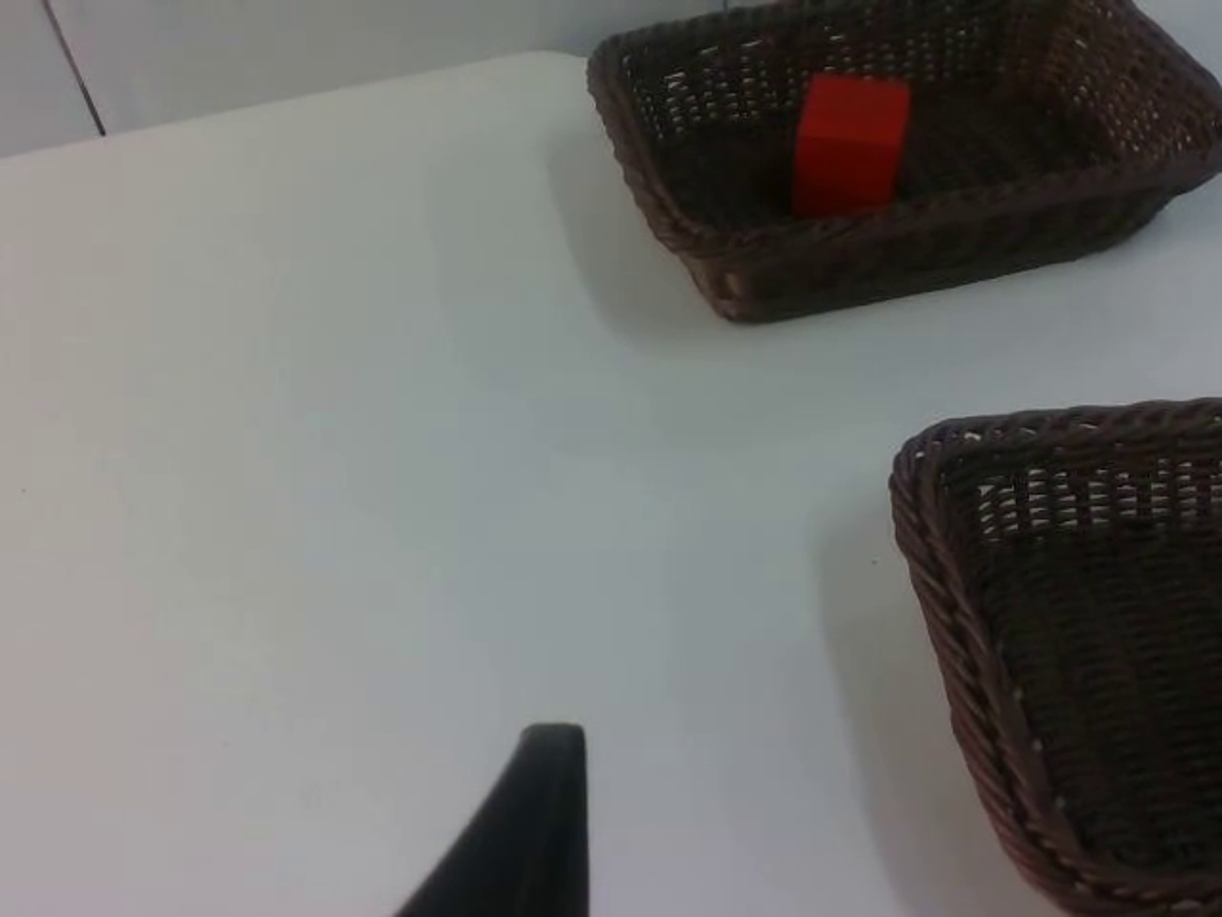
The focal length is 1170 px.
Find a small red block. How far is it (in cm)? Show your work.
Position in the image: (854, 119)
Edge pixels: (797, 141), (901, 156)
Size in pixels = sqrt((901 - 797)^2 + (156 - 141)^2) = 105 px
Physical size ≈ 5.0 cm
Depth = focal length * physical size / size in pixels = 1170 * 5.0 / 105 = 55.7 cm
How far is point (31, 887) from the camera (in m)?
0.41
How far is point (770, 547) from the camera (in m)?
0.49
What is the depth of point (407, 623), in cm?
47.4
